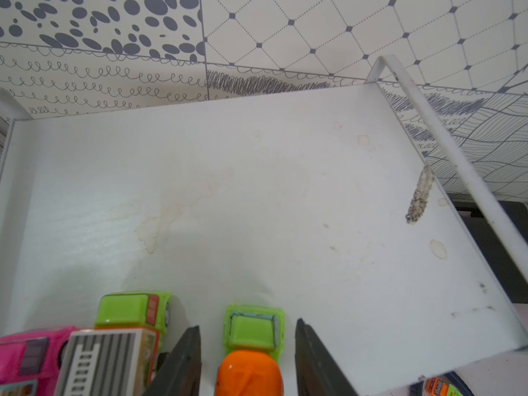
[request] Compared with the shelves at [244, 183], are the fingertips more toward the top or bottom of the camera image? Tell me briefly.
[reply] The fingertips are nearer the bottom of the camera image than the shelves at [244, 183].
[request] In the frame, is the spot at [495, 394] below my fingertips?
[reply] Yes.
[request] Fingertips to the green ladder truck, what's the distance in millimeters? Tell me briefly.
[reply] The green ladder truck is 50 mm away.
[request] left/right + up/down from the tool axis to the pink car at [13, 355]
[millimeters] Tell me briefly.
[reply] Move 89 mm to the left and 0 mm down.
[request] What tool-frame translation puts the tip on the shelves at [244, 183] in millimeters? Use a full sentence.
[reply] It needs 3 mm to the left, 28 mm up and 87 mm forward.
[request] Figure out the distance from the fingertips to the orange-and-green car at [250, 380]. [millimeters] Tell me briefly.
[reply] It measures 15 mm.
